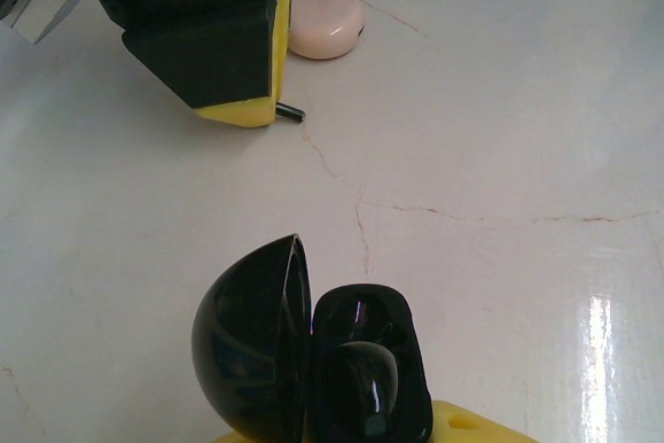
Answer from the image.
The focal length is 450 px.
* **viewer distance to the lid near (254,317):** 6.6 centimetres
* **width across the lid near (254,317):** 1.9 centimetres
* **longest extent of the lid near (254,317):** 3.0 centimetres
